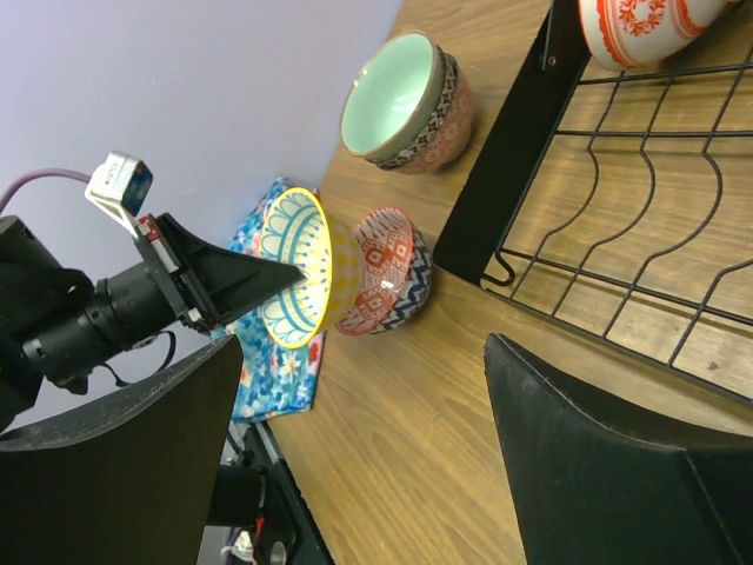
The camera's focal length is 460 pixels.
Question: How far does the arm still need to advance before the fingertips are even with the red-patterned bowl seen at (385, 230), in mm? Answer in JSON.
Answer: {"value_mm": 219}

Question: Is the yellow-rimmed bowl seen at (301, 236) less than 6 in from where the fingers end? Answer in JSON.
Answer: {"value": false}

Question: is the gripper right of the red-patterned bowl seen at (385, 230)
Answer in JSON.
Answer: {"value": false}

